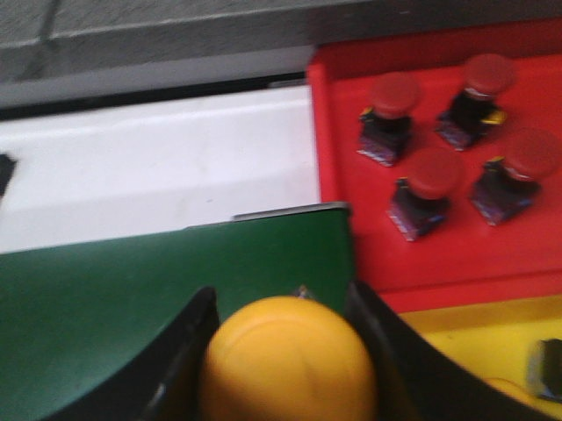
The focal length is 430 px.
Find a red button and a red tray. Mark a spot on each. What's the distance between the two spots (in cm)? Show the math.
Red button: at (395, 94), depth ≈ 31.4 cm
Red tray: at (469, 262), depth ≈ 32.7 cm
Gap in the image plane ≈ 13.7 cm
Depth gap = 32.7 - 31.4 = 1.3 cm
Distance = sqrt(gap in the image plane^2 + depth gap^2) = sqrt(13.7^2 + 1.3^2) = 13.8 cm
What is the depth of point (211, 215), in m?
0.370
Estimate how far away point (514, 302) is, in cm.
29.7
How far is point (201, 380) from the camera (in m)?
0.086
